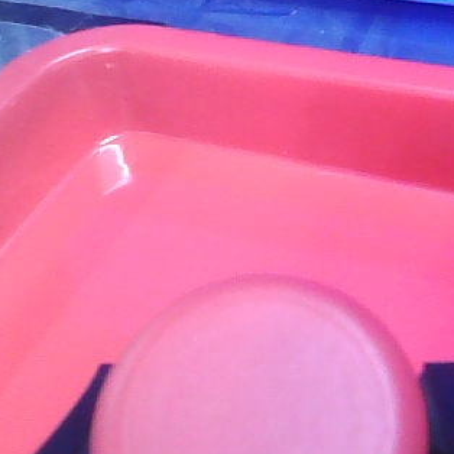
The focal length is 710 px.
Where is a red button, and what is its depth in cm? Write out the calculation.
Location: (260, 430)
Opposite edges: (93, 436), (427, 436)
Apparent size = 427 - 93 = 334 px
Real size ≈ 3.7 cm
Distance from the camera = focal length * real size / apparent size = 710 * 3.7 / 334 = 7.9 cm
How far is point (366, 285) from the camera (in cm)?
19.1
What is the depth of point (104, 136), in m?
0.236
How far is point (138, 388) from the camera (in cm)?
8.1
